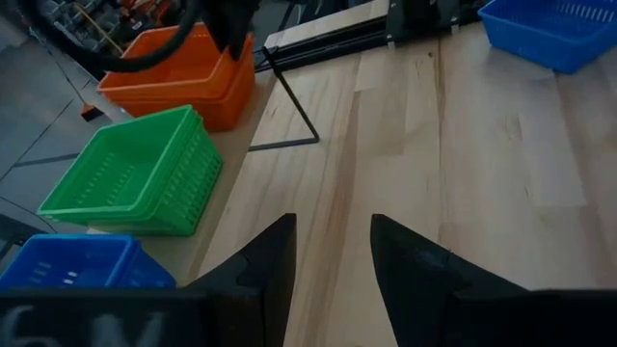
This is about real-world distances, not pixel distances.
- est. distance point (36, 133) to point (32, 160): 0.4 m.
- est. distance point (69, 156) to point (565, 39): 3.8 m.
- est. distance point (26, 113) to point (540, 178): 4.9 m.
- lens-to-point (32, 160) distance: 3.3 m.
